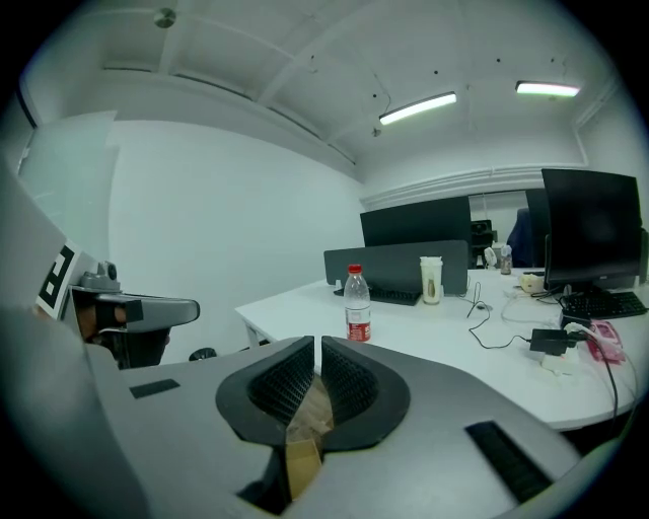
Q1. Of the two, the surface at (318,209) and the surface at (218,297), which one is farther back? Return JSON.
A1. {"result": "surface at (318,209)"}

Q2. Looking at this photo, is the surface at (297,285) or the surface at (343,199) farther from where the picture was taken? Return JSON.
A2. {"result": "surface at (343,199)"}

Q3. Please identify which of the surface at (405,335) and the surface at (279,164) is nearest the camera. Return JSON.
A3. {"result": "surface at (405,335)"}

